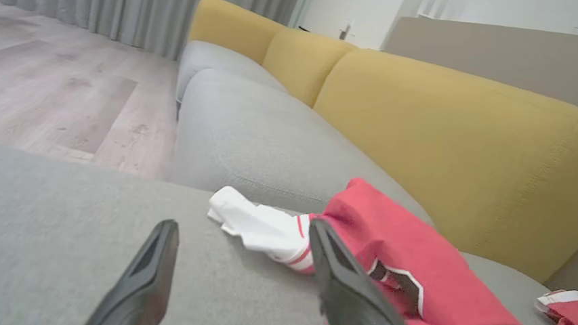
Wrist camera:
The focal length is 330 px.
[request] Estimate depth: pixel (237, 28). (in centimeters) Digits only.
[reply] 262.5
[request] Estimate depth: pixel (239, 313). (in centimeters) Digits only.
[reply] 22.3
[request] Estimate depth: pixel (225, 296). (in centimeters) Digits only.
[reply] 23.2
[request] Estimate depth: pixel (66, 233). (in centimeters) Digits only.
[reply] 22.4
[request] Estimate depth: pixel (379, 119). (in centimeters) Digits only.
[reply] 120.3
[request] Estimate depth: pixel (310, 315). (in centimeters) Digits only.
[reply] 24.9
